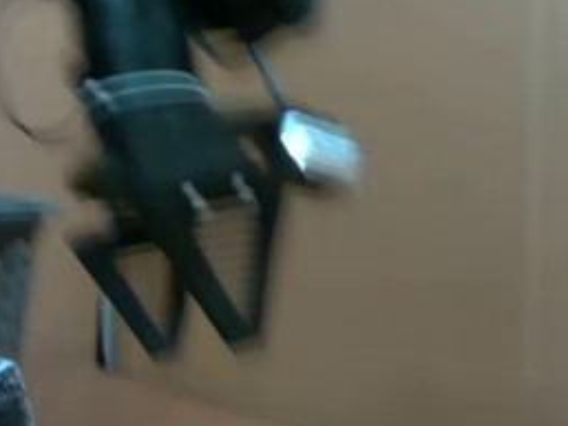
I need to know which of the spot at column 387, row 409 and the spot at column 162, row 137 is farther from the camera. Tell me briefly.
The spot at column 387, row 409 sits farther back.

Give me the range from the camera to the spot at column 7, row 332. Use cm. Tell me briefly.
70.4 cm or so.

How far from the camera would you say the spot at column 268, row 265 is? Use cm. Tell me briefly.
About 30.8 cm from the camera.

For this image, determine the depth of the spot at column 295, row 219. Use cm. Tell me briefly.
It's roughly 87.9 cm from the lens.

How far does the spot at column 268, row 265 sit from the spot at column 387, row 409? Use cm. Tell me briefly.
About 54.1 cm, straight-line.

